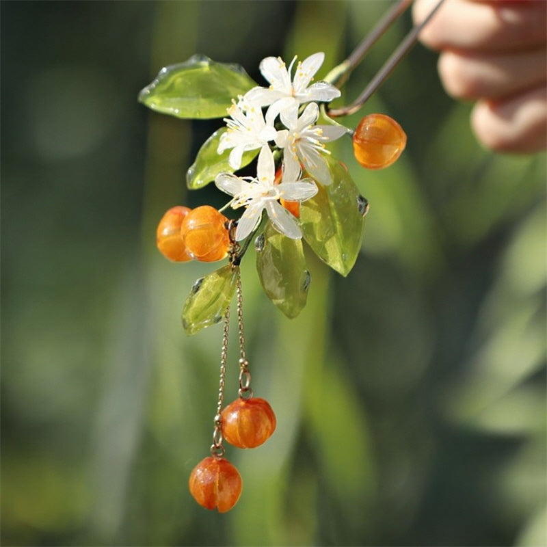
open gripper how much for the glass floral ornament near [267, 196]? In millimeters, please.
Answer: In reality, the glass floral ornament near [267, 196] is 25 millimeters wide.
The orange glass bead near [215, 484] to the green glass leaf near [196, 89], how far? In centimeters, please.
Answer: distance from the orange glass bead near [215, 484] to the green glass leaf near [196, 89] is roughly 10.8 centimeters
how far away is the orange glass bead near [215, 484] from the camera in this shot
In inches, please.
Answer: The orange glass bead near [215, 484] appears at a camera distance of 12.1 inches.
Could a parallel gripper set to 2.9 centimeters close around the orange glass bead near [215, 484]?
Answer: yes
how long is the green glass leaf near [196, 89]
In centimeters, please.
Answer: Lengthwise, the green glass leaf near [196, 89] comes in at around 3.2 centimeters.
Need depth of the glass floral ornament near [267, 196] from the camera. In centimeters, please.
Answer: The camera is separated from the glass floral ornament near [267, 196] by 29.2 centimeters.
